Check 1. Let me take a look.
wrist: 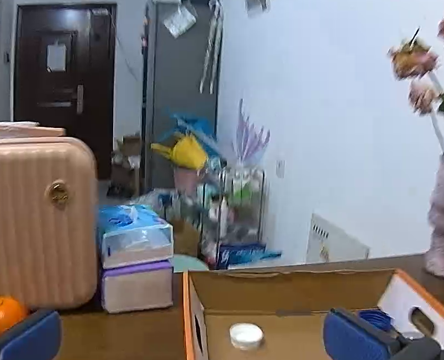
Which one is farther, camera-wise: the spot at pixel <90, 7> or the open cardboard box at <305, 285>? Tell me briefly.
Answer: The spot at pixel <90, 7> is deeper.
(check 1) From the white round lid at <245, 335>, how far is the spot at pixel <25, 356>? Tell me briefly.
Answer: They're about 42 centimeters apart.
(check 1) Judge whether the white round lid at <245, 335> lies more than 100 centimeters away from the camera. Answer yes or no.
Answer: No.
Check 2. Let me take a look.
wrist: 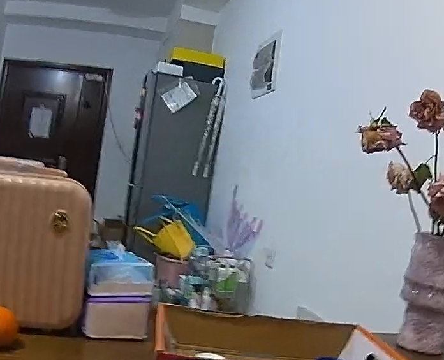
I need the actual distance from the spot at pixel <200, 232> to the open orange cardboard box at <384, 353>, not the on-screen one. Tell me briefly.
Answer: Best guess: 229 centimeters.
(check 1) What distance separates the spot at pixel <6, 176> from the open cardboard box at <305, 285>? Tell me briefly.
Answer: Best guess: 44 centimeters.
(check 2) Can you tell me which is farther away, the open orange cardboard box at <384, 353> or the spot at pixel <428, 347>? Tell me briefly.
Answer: The spot at pixel <428, 347> is farther.
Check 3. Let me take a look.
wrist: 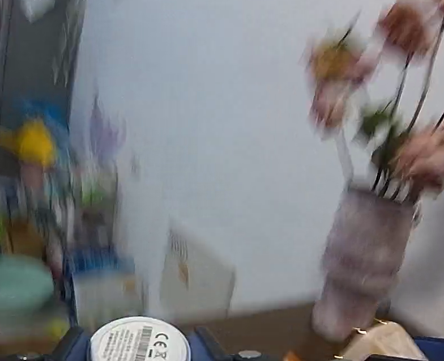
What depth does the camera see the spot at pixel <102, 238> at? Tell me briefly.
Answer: 205 centimeters, roughly.
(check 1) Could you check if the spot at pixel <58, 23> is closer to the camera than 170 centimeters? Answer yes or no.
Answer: No.
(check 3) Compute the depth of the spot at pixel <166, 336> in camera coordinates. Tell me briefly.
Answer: It's roughly 14 centimeters from the lens.
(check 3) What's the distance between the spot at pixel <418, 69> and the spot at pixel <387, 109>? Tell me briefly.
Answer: 38 centimeters or so.
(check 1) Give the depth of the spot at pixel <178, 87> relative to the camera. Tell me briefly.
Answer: About 310 centimeters.
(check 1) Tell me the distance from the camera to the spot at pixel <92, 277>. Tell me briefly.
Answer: Depth: 53 centimeters.
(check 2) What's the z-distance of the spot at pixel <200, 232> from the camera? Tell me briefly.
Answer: It's 288 centimeters away.
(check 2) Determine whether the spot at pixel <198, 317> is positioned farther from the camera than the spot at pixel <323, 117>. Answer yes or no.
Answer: No.
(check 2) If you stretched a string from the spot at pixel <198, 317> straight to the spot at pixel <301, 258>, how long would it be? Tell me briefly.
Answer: Somewhere around 131 centimeters.
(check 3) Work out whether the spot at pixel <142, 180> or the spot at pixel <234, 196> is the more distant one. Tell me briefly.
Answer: The spot at pixel <142, 180> is more distant.
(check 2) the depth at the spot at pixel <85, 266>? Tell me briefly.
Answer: The camera is 70 centimeters from the spot at pixel <85, 266>.
